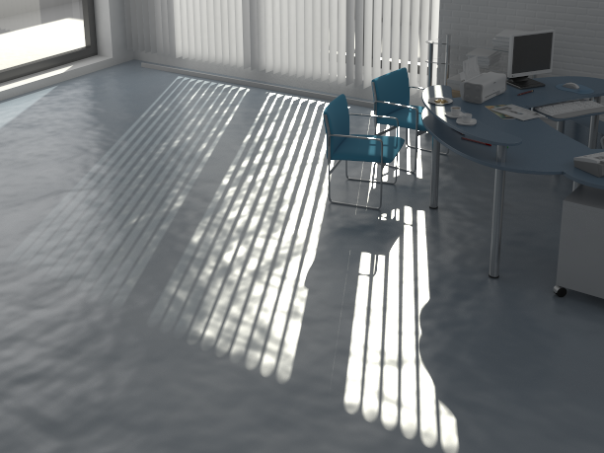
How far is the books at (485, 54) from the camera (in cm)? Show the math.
Endpoints: (466, 54), (500, 54)
Real span ~ 29.1 cm
Apparent span = 500 - 466 = 34 px
Focal length ~ 880 px
Depth = focal length * real span / apparent span = 880 * 29.1 / 34 = 753.2 cm
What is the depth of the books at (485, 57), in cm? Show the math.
Endpoints: (469, 57), (503, 57)
Real span ~ 29.8 cm
Apparent span = 503 - 469 = 34 px
Depth = focal length * real span / apparent span = 880 * 29.8 / 34 = 771.3 cm
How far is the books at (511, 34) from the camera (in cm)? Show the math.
Endpoints: (496, 34), (528, 33)
Real span ~ 26.9 cm
Apparent span = sqrt((528 - 496)**2 + (34 - 33)**2) = 32 px
Depth = focal length * real span / apparent span = 880 * 26.9 / 32 = 739.8 cm
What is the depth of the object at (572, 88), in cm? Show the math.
Endpoints: (557, 84), (593, 91)
Real span ~ 27.1 cm
Apparent span = sqrt((593 - 557)**2 + (91 - 84)**2) = 37 px
Depth = focal length * real span / apparent span = 880 * 27.1 / 37 = 644.5 cm
